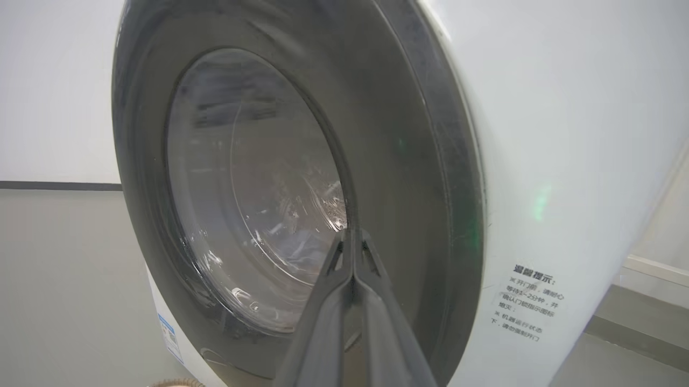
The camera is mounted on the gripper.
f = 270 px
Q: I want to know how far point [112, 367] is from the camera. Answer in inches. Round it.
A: Looks like 21 in.
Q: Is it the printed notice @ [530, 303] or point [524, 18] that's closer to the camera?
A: The nearer one is point [524, 18].
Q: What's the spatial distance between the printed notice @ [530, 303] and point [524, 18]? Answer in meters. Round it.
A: 0.14 m
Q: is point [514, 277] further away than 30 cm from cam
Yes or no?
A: No
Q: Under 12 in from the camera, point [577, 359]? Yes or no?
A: No
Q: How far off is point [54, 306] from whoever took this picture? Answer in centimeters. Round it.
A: Close to 64 cm.
